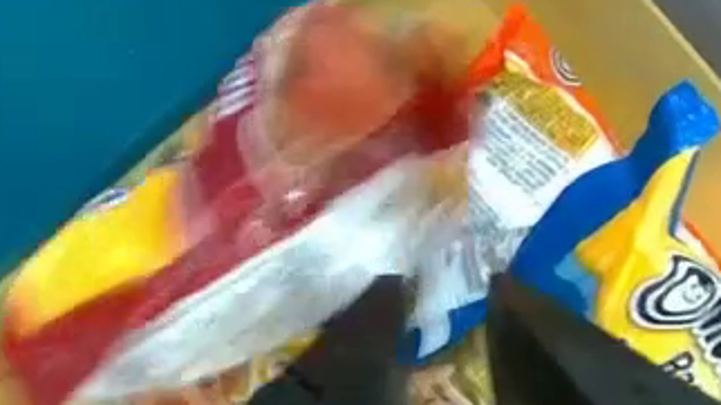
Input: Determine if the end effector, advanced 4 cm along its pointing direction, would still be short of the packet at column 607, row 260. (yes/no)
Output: no
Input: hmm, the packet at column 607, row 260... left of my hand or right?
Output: My answer: right.
